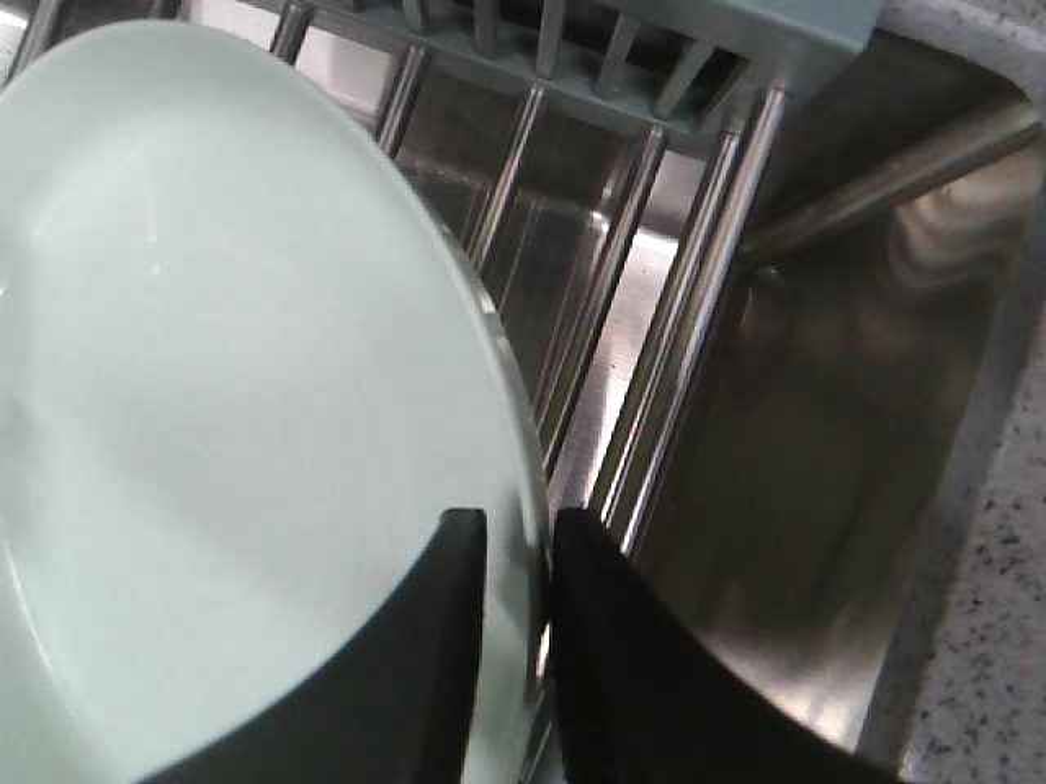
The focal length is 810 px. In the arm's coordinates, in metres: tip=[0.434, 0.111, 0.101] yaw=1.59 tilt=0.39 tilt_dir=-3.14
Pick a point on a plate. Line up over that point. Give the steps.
Plate: pixel (259, 376)
Where the gripper would land: (517, 570)
Gap right in the picture ≈ -0.051 m
Gap up in the picture ≈ 0.029 m
Picture right, in the arm's axes = (cos(yaw), sin(yaw)) = (cos(1.59), sin(1.59)) = (-0.019, 1.000)
Picture up, in the arm's axes = (-sin(yaw), cos(yaw)) = (-1.000, -0.019)
Move = gap right * picture right + gap up * picture up = -0.051 * (-0.019, 1.000) + 0.029 * (-1.000, -0.019) = (-0.028, -0.052) m
New position = tip + move = (0.434, 0.111) + (-0.028, -0.052) = (0.406, 0.059) m
Distance to move = sqrt((-0.028)^2 + (-0.052)^2) = 0.059 m
Lined up to begin with (within 0.02 m)? 0.059 >= 0.02, so no
